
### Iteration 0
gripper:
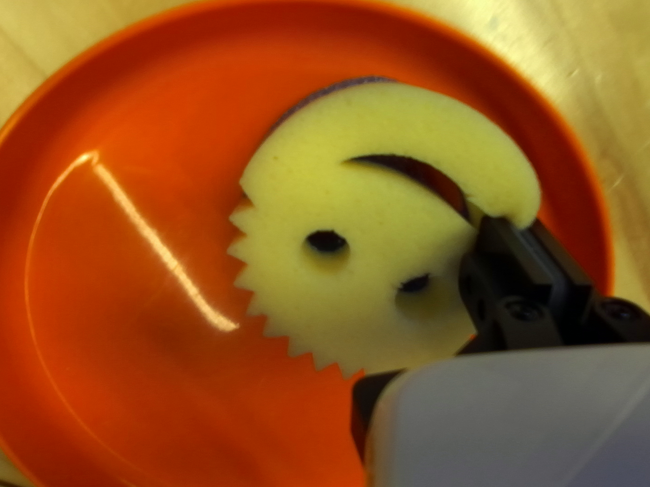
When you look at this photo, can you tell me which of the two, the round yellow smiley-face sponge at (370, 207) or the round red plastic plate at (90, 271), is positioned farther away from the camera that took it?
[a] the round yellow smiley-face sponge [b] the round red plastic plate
b
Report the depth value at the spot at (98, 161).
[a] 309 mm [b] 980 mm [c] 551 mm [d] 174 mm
d
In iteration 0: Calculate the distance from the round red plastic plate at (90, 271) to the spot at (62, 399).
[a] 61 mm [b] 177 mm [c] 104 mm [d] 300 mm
a

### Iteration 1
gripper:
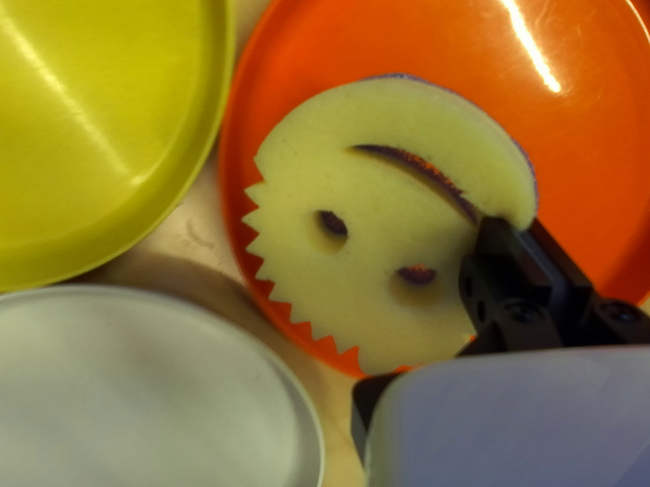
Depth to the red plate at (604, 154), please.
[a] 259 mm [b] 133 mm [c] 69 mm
a
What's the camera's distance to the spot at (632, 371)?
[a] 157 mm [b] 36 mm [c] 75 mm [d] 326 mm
c
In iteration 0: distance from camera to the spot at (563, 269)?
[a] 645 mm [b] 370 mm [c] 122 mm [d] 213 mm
c

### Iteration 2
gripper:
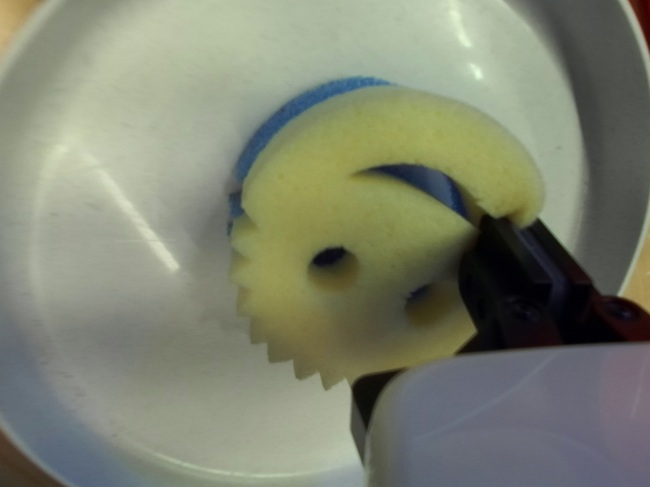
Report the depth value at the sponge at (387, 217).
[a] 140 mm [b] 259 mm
a
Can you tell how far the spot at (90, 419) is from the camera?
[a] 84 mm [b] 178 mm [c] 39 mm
b
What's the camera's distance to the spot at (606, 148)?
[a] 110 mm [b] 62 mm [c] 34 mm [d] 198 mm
d
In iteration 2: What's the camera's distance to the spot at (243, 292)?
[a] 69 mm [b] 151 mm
b
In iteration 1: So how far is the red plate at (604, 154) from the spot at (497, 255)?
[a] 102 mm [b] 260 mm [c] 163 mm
c

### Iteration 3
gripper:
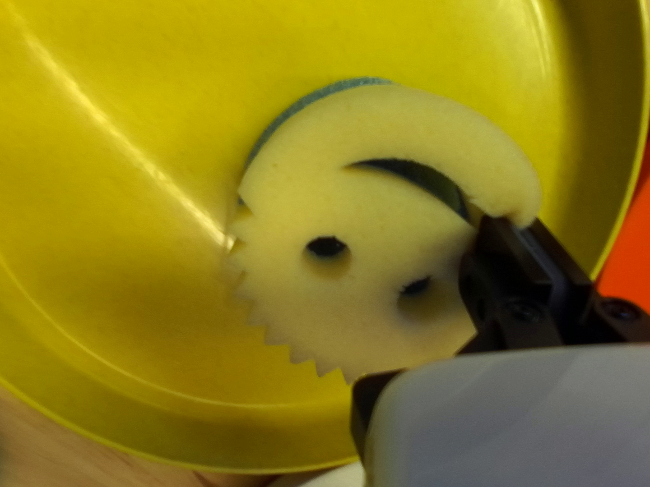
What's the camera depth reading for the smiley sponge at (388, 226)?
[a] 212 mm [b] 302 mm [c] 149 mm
c
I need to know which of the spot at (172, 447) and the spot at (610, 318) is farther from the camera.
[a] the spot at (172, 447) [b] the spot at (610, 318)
a
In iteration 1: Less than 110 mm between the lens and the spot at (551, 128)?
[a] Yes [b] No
b
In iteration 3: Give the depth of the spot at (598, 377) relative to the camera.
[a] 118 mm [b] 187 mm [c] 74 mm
c
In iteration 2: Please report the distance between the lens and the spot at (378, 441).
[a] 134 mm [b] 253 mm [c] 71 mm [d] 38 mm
c
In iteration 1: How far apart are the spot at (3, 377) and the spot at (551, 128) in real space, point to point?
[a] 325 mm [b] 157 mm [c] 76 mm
a
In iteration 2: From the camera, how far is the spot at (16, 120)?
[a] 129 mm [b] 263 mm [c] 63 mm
a
